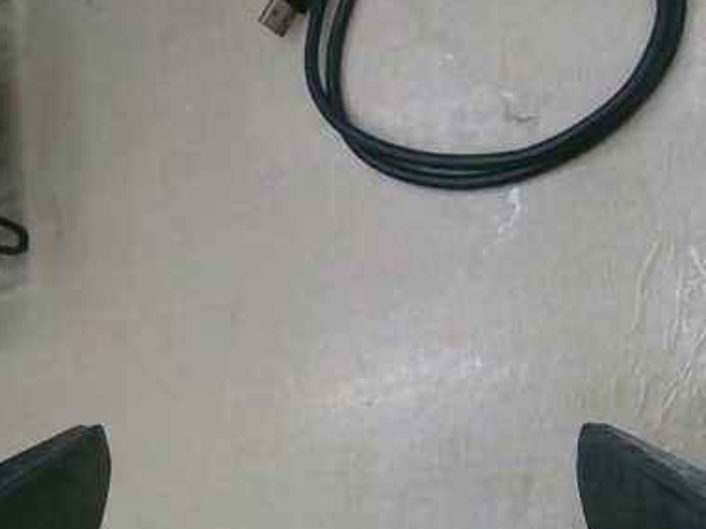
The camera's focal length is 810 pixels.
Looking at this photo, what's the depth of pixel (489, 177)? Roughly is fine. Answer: around 28 cm
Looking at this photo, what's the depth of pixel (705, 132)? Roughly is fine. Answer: around 25 cm
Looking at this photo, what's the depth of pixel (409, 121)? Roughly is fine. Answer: around 30 cm
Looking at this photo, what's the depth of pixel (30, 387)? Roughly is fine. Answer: around 38 cm
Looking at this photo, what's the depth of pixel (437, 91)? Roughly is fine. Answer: around 29 cm
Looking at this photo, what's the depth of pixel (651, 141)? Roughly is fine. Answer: around 26 cm
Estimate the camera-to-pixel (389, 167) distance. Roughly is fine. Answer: around 29 cm
